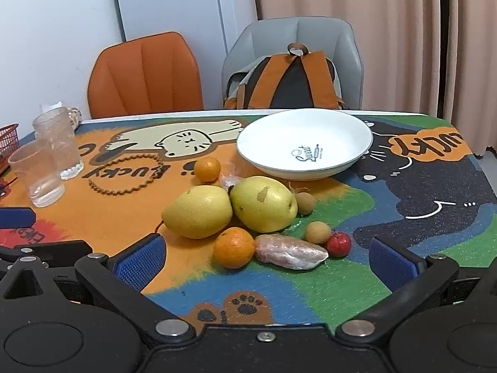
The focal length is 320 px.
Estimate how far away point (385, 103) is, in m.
1.683
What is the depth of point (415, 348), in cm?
4.7
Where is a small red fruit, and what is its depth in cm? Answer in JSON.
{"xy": [338, 244], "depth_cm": 31.4}
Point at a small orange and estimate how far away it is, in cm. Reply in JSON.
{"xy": [234, 247], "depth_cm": 31.0}
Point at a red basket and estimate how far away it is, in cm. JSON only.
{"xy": [1, 149], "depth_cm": 62.5}
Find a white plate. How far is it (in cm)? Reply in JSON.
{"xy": [307, 143], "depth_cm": 53.1}
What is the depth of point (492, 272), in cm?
7.2
